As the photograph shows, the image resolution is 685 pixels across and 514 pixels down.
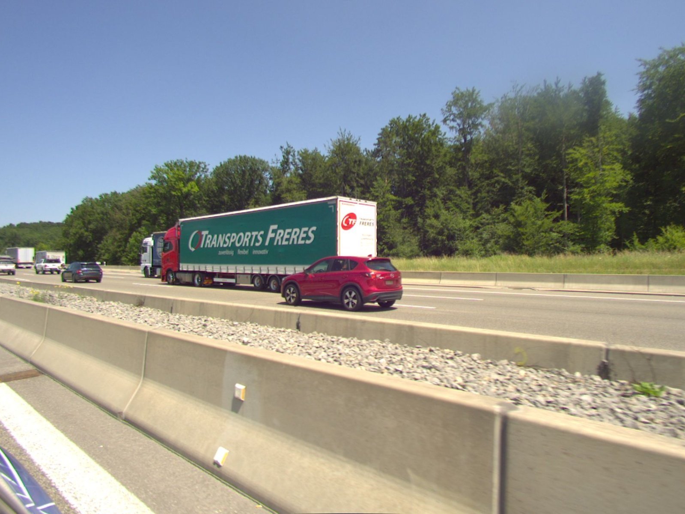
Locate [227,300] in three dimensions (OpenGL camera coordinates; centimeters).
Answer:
(-464, -170, -1735)

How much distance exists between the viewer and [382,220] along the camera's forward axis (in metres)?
16.6

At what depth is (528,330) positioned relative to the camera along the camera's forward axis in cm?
895

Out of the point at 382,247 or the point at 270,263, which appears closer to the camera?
the point at 382,247

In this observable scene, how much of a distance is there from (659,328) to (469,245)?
3945 centimetres

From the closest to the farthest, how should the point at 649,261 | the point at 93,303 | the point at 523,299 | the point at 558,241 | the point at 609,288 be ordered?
1. the point at 93,303
2. the point at 523,299
3. the point at 609,288
4. the point at 649,261
5. the point at 558,241

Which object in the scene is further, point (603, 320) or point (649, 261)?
point (649, 261)

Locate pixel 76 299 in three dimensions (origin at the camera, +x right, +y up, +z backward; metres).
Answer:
(-6.37, -1.00, -10.36)

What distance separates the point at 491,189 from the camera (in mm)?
65743

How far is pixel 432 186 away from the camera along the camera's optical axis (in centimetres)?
7814

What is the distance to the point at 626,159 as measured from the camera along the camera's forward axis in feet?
185

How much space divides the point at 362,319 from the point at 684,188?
55166 millimetres

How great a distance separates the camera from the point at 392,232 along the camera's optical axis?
1707 cm

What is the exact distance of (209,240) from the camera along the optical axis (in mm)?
24119

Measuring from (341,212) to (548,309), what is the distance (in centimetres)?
834

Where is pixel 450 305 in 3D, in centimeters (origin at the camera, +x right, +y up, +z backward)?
(271, -118, -1070)

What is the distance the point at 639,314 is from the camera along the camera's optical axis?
1137 cm

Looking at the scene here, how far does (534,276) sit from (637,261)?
35.2 feet

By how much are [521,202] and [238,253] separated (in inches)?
1775

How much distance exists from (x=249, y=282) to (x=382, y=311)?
10.5 m

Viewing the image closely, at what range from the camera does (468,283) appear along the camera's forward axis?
1121cm

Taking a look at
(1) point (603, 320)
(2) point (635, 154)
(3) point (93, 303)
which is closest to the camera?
(3) point (93, 303)

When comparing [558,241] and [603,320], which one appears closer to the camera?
[603,320]
